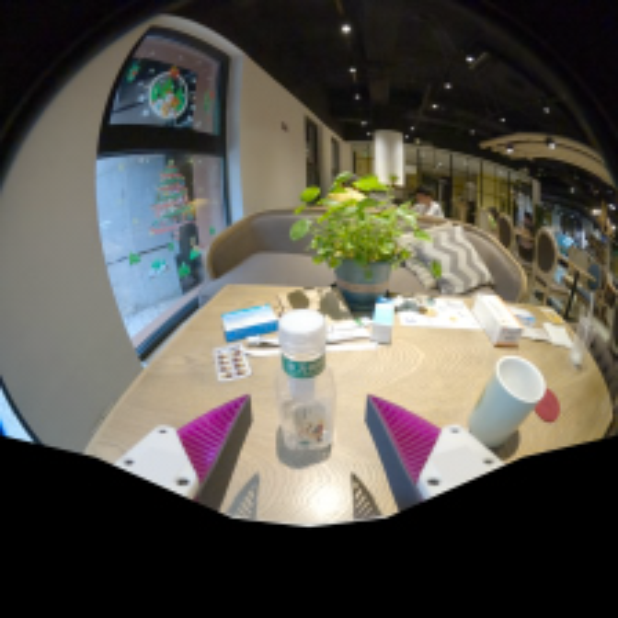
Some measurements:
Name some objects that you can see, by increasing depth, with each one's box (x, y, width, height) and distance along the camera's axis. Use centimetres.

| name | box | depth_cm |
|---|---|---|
| clear pill bottle | [276, 309, 61, 141] | 20.2 |
| pill blister pack | [212, 345, 39, 36] | 39.1 |
| white medicine box | [472, 295, 49, 53] | 39.8 |
| small light blue box | [372, 303, 23, 39] | 44.5 |
| blue and white box | [221, 303, 58, 39] | 45.0 |
| potted green plant | [290, 171, 140, 141] | 45.1 |
| patterned cushion | [414, 226, 80, 69] | 110.3 |
| grey sofa | [199, 210, 328, 93] | 152.4 |
| chair | [497, 212, 19, 42] | 204.4 |
| chair | [477, 207, 20, 30] | 288.9 |

